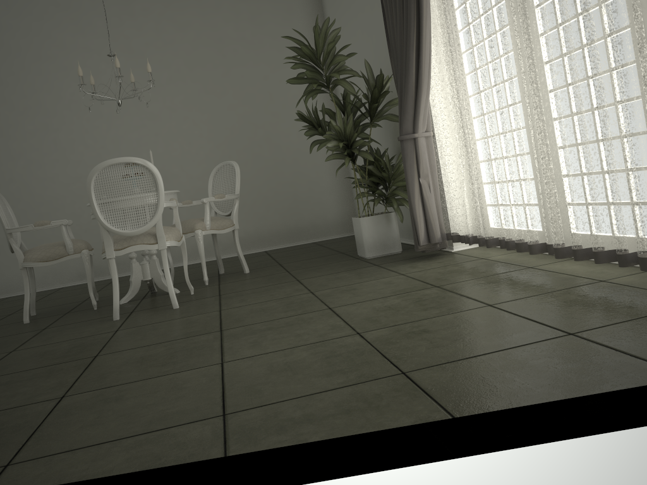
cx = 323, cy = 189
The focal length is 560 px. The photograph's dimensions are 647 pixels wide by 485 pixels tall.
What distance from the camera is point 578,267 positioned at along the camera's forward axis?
9.90 feet

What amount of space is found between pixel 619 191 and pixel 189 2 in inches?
235

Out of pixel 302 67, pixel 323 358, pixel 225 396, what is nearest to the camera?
pixel 225 396

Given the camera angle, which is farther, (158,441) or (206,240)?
(206,240)

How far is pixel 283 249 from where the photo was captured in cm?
683

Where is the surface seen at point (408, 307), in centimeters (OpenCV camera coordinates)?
(42, 58, 273)

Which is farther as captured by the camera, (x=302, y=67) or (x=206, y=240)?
(x=206, y=240)

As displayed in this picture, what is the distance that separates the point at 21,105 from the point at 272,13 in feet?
10.7

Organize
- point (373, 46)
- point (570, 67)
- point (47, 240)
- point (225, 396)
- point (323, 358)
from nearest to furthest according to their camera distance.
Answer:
point (225, 396) → point (323, 358) → point (570, 67) → point (373, 46) → point (47, 240)

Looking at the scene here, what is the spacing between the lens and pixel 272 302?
346 cm

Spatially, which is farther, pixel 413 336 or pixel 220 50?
pixel 220 50

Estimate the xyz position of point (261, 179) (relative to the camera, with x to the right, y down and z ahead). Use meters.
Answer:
(-0.79, -0.13, 7.11)

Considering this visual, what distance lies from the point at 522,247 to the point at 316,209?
4215 millimetres

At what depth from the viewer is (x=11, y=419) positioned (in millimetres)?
1994

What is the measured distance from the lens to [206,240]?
696cm

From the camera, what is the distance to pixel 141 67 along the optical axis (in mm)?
6878

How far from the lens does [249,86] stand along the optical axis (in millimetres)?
7122

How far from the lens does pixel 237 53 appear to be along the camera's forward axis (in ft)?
23.3

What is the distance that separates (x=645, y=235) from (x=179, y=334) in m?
2.26

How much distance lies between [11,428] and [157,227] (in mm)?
1975

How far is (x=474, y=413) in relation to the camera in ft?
4.72

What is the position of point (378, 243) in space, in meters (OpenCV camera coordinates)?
(0.47, 0.46, 4.75)

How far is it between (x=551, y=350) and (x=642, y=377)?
34cm
